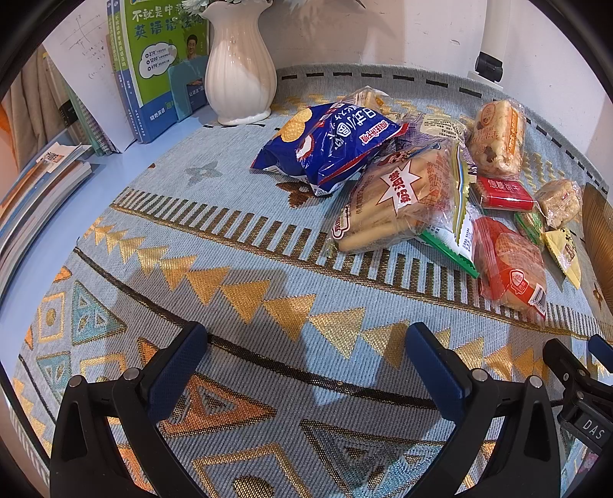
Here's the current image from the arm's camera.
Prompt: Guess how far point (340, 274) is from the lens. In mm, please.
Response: about 126 millimeters

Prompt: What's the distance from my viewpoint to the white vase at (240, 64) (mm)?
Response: about 198 millimeters

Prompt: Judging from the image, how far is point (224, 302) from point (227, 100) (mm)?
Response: about 244 millimeters

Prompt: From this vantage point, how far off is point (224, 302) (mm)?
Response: about 117 millimeters

